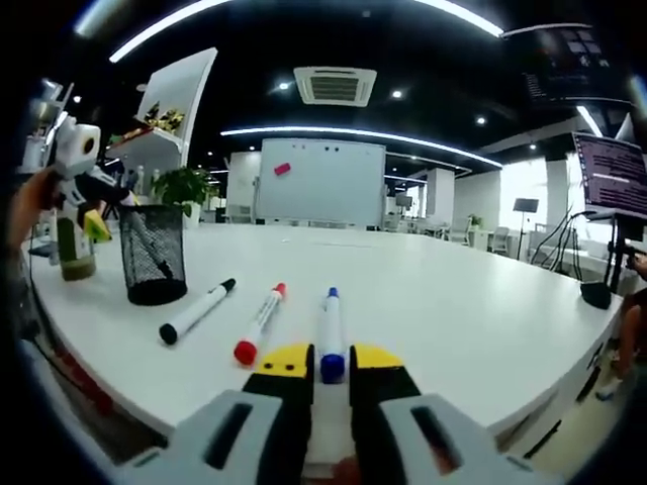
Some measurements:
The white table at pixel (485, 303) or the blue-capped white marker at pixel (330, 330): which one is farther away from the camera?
the white table
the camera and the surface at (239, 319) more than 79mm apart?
yes
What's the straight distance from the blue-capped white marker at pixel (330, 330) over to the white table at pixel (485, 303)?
202mm
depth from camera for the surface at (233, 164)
4783mm
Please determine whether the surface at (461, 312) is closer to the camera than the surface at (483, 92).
yes
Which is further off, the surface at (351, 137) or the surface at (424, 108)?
the surface at (351, 137)
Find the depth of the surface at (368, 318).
184mm
